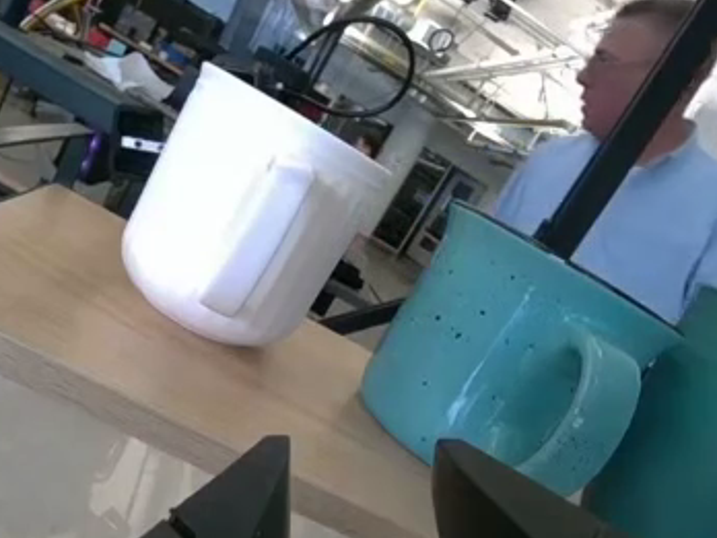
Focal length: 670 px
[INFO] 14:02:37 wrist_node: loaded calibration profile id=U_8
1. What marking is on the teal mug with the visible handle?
It has small dark speckles.
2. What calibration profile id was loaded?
The loaded calibration profile id was U_8.
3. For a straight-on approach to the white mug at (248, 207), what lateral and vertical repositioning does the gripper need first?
Left: 0.030 m; up: 0.022 m
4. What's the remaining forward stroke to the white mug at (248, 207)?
0.138 m
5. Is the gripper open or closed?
It is open.
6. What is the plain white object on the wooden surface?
A white mug.
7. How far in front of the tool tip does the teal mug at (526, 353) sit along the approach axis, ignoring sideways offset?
0.137 m
